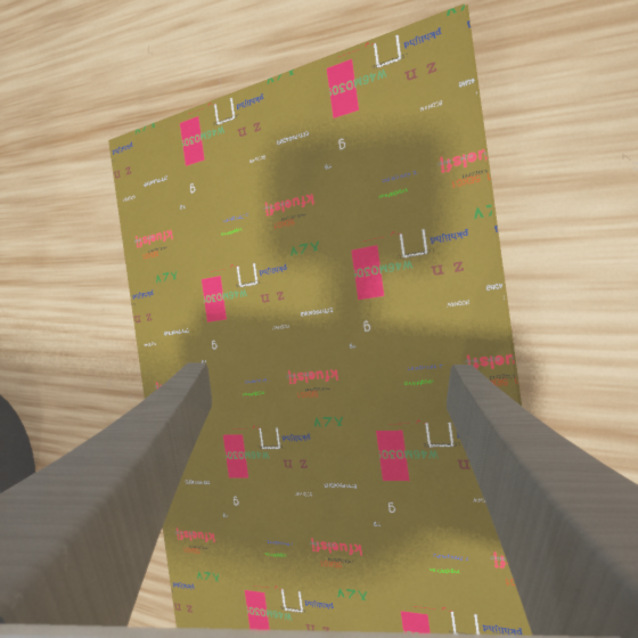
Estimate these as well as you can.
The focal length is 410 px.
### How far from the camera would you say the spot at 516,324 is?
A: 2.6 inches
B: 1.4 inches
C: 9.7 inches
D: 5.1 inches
D

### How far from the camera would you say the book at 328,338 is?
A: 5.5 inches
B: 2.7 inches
A

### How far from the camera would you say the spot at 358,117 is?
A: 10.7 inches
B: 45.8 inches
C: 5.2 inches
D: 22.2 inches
C

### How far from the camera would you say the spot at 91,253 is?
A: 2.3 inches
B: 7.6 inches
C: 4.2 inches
B

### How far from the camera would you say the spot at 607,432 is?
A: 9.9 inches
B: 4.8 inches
B

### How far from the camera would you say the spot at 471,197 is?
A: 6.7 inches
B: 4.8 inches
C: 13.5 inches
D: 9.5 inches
B

